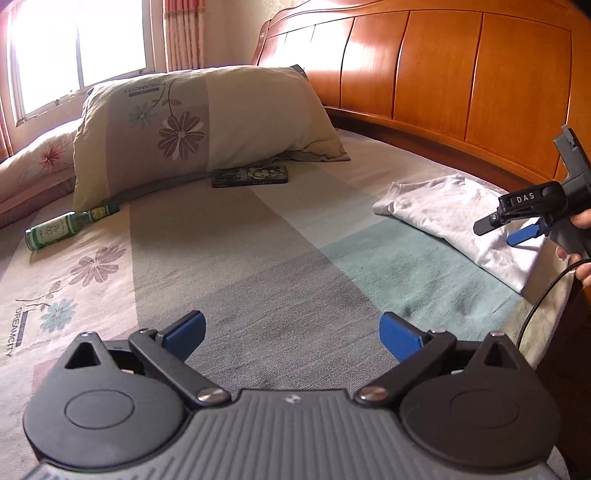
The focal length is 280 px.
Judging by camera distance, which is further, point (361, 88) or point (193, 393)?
point (361, 88)

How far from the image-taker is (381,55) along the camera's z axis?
69.5 cm

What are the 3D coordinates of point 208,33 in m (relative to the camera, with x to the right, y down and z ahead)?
(-0.743, -1.908, 1.795)

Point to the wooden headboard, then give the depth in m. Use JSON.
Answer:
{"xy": [443, 74], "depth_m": 0.549}

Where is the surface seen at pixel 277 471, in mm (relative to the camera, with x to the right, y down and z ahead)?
(-3, 41, 38)

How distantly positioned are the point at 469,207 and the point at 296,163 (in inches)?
15.93

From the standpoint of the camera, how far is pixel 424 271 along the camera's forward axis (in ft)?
0.999

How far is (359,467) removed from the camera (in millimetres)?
38

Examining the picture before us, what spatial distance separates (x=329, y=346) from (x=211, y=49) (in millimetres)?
2611

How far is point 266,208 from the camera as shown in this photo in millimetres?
460

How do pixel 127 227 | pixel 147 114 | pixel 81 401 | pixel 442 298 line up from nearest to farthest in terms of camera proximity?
pixel 81 401
pixel 442 298
pixel 127 227
pixel 147 114

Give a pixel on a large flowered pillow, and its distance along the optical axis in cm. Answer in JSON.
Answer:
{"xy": [207, 125], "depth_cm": 53.2}

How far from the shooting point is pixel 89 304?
0.930 feet

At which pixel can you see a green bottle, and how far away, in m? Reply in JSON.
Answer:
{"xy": [62, 229], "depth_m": 0.409}

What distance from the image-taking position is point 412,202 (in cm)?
43.2

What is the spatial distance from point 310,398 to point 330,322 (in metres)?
0.202

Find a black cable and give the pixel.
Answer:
[540,300]

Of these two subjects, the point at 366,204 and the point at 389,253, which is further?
the point at 366,204

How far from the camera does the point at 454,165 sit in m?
0.624

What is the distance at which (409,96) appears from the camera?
670mm

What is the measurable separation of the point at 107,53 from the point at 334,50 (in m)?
2.157

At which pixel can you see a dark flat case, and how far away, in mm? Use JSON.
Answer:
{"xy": [251, 177], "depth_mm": 561}
